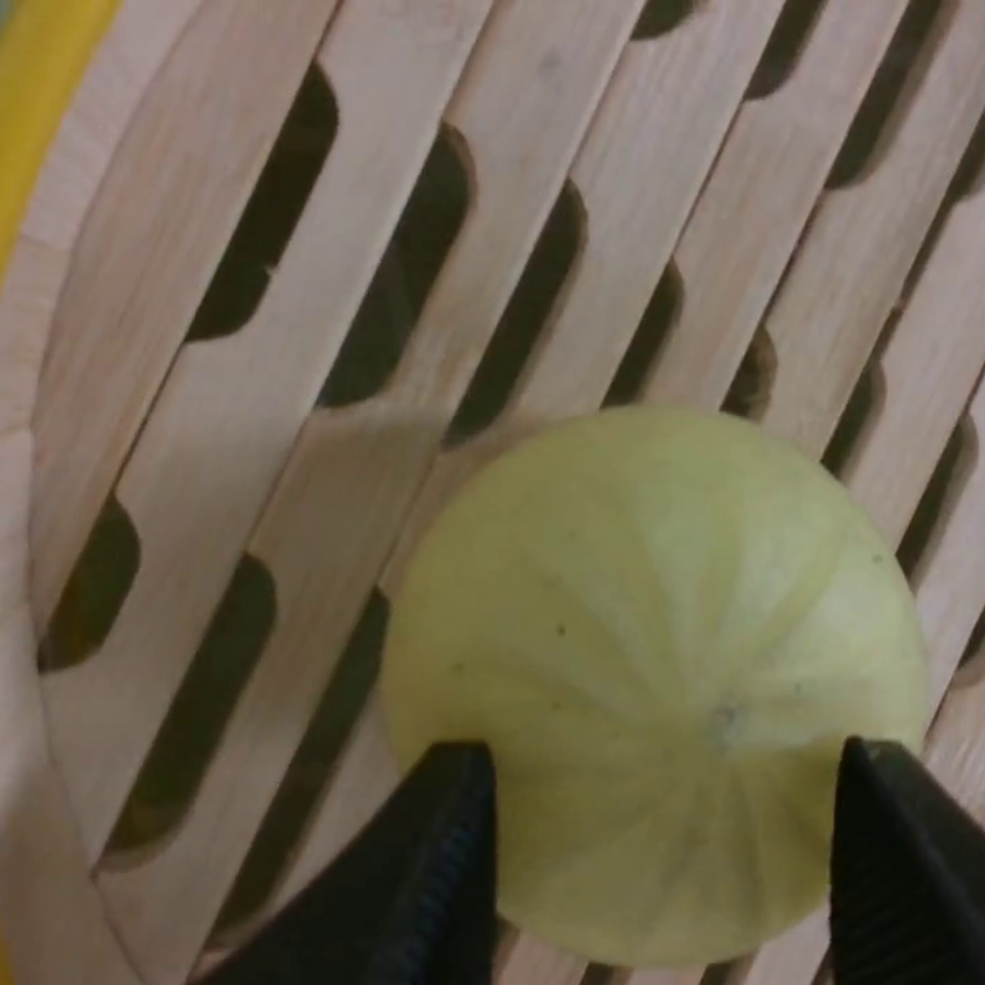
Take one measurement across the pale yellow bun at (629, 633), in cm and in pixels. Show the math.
Physical size ≈ 5.5 cm
Endpoints: (508, 450), (813, 911)
Apparent size = √((813 − 508)² + (911 − 450)²) = 553 px
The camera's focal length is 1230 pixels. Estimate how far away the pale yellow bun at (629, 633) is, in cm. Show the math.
Distance from the camera = focal length × physical size / apparent size = 1230 × 5.5 / 553 = 12.2 cm
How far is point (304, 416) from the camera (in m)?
0.127
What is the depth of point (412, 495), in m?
0.131
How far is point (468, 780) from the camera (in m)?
0.105
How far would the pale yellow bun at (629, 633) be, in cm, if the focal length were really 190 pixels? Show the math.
Distance from the camera = focal length × physical size / apparent size = 190 × 5.5 / 553 = 1.9 cm
